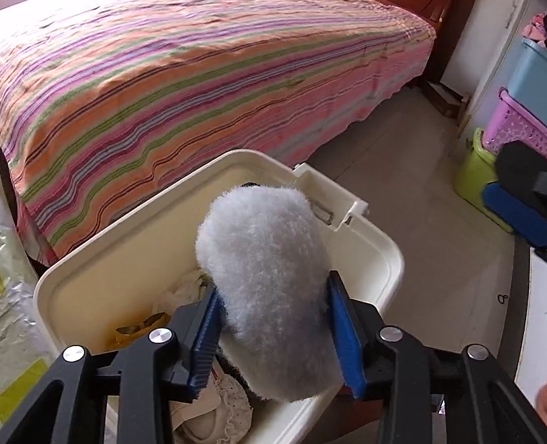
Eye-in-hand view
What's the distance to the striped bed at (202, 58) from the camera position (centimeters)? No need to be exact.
37
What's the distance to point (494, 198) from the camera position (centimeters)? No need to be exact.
14
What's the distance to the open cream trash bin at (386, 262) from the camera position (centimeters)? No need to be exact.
21
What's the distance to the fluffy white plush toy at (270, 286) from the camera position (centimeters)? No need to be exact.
10
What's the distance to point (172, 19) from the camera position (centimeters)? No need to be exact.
46
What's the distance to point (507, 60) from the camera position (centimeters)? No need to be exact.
78
